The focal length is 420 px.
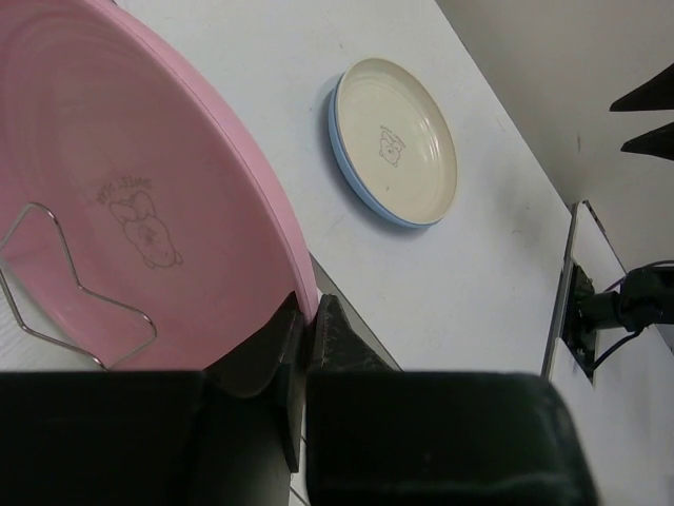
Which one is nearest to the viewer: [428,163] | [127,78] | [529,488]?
[529,488]

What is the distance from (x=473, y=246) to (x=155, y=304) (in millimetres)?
470

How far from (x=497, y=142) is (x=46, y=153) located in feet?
2.273

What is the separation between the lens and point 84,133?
0.150 meters

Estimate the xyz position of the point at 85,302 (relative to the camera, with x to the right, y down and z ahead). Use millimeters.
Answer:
(-120, 22, 202)

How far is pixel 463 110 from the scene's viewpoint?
0.655 m

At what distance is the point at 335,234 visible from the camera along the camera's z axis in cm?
40.8

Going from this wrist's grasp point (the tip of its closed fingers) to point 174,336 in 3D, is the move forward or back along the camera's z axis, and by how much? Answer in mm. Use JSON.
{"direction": "forward", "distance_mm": 44}

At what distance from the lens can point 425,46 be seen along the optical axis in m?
0.633

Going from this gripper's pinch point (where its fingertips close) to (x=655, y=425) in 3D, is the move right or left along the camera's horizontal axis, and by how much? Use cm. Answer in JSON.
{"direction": "right", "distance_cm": 3.0}

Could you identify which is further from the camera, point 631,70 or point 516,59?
point 516,59

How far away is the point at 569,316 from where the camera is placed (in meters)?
0.682

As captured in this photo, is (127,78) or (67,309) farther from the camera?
(67,309)

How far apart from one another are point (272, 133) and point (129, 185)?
0.252 m

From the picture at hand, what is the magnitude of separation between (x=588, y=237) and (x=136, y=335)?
36.13 inches

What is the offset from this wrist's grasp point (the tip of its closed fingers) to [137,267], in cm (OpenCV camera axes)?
(-7.8, -1.2, 3.0)

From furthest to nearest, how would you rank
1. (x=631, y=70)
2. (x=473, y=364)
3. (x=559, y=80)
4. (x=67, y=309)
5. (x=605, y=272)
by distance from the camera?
1. (x=605, y=272)
2. (x=559, y=80)
3. (x=631, y=70)
4. (x=473, y=364)
5. (x=67, y=309)

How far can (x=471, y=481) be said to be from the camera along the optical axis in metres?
0.030

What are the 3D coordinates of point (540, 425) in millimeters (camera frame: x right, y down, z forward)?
(16, 13, 32)

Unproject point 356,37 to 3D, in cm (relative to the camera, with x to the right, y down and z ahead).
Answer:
(3.5, -27.9, 52.3)

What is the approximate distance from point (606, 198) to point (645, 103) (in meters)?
0.447

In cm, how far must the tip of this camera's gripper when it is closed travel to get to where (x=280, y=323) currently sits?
3.2

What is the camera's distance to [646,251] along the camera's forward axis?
0.905 metres

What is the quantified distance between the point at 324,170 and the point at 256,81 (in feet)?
0.350

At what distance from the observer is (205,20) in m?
0.377

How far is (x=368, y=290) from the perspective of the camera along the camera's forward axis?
416mm
